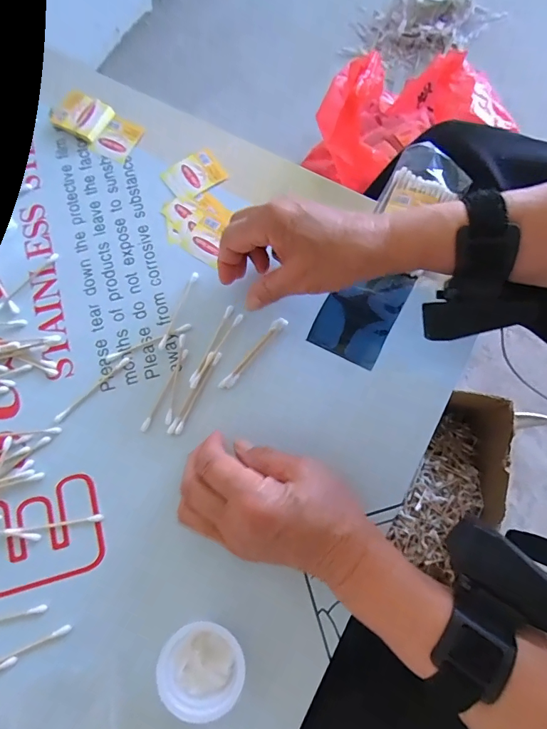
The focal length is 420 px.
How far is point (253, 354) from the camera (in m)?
0.340
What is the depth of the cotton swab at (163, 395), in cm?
33.6
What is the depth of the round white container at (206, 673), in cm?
28.0
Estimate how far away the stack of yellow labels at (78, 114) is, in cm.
40.0
